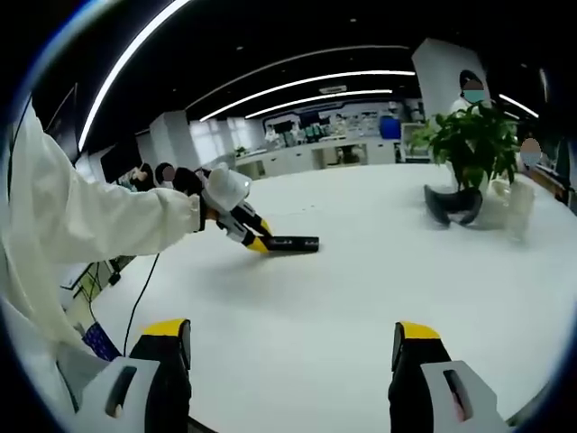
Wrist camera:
- For the spot at pixel (325,130) and the spot at pixel (374,144), how much farther from the camera is the first?
A: 1.941 m B: 2.876 m
- A: 1.941 m
- For the spot at pixel (380,133) and the spot at pixel (352,261), how much farther from the camera is the first?
A: 2.972 m B: 1.950 m
- B: 1.950 m
- For the spot at pixel (356,264) and the spot at pixel (151,220), how much farther from the camera is the first?
A: 0.160 m B: 0.077 m
- B: 0.077 m
- How far into the scene is the spot at pixel (385,377), counting from the camera?
A: 0.241 m B: 0.149 m
- B: 0.149 m
